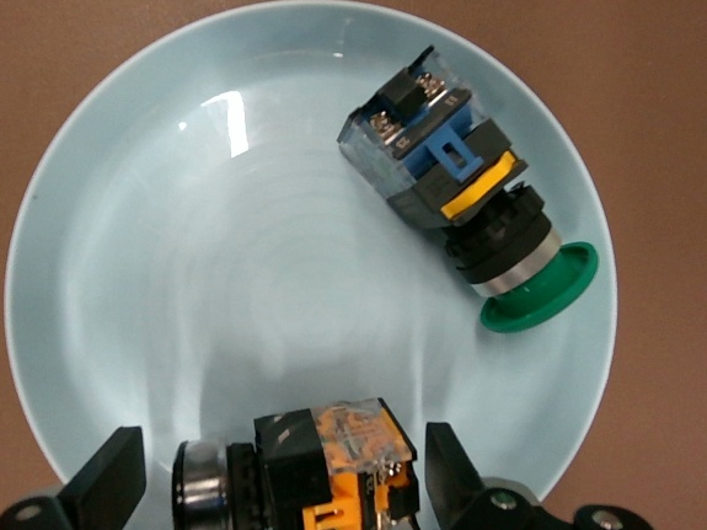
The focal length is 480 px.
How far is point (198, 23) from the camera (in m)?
0.14
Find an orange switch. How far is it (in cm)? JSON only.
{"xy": [332, 472], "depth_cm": 11.9}
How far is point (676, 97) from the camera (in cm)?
16.2
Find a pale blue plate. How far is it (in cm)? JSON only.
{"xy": [167, 237], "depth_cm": 15.9}
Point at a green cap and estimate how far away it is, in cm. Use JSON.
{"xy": [542, 293], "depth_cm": 13.5}
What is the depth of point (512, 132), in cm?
14.8
